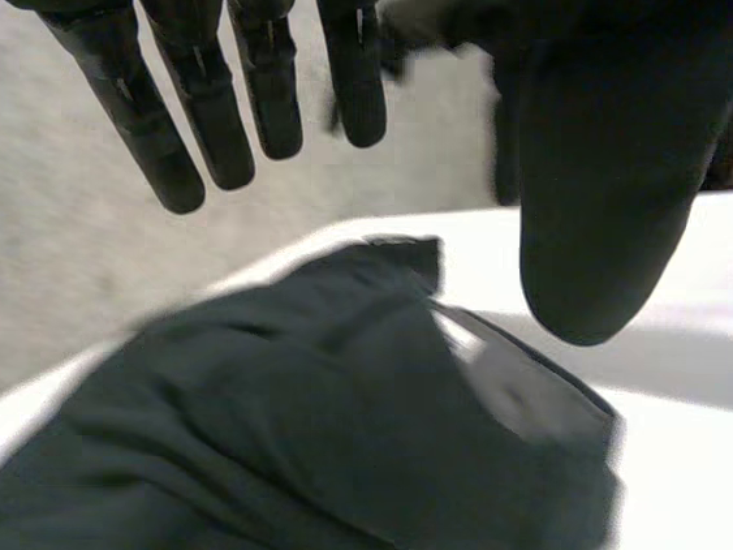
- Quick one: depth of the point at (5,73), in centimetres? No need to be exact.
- 61 cm
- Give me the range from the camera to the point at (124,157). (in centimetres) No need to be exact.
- 71 cm
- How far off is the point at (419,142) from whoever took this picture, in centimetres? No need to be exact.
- 118 cm
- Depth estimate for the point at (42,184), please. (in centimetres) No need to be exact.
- 64 cm
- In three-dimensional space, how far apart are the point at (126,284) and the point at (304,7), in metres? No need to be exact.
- 0.59 m
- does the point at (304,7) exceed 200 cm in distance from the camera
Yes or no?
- No
